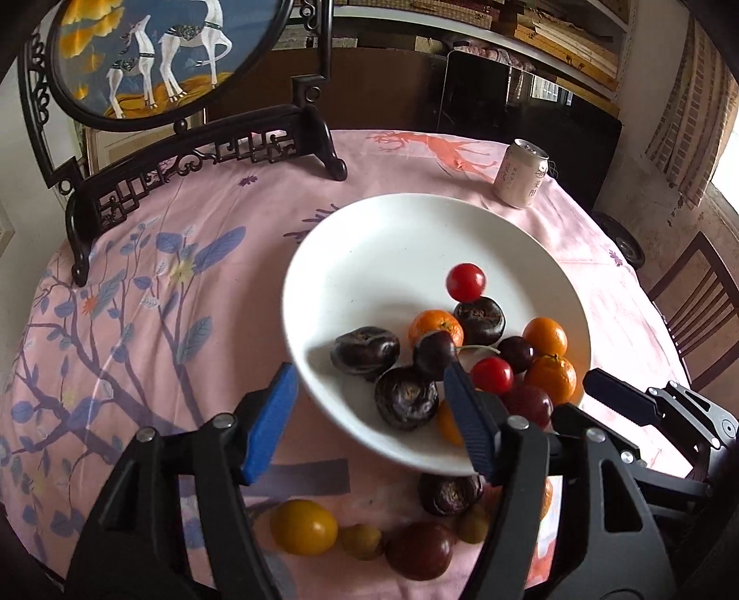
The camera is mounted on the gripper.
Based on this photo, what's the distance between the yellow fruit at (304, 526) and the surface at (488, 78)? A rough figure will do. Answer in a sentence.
In the real scene, the yellow fruit at (304, 526) and the surface at (488, 78) are separated by 293 centimetres, point to point.
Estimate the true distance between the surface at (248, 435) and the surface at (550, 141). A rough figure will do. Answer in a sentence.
Measured point to point, the surface at (248, 435) and the surface at (550, 141) are 207 centimetres apart.
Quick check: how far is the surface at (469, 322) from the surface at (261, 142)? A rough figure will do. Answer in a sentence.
A straight line from the surface at (469, 322) to the surface at (261, 142) would be 34 centimetres long.
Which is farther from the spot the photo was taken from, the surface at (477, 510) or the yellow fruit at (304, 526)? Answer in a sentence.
Of the surface at (477, 510) and the yellow fruit at (304, 526), the more remote from the camera is the surface at (477, 510).
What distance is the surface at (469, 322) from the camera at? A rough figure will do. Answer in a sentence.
In camera coordinates, the surface at (469, 322) has a depth of 20 centimetres.
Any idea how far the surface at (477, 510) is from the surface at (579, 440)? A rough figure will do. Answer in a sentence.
Between the surface at (477, 510) and the surface at (579, 440), the distance is 11 centimetres.
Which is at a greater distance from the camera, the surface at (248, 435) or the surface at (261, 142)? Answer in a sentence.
Between the surface at (261, 142) and the surface at (248, 435), the one that lies farther from the camera is the surface at (261, 142).
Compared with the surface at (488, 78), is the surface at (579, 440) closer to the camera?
Yes
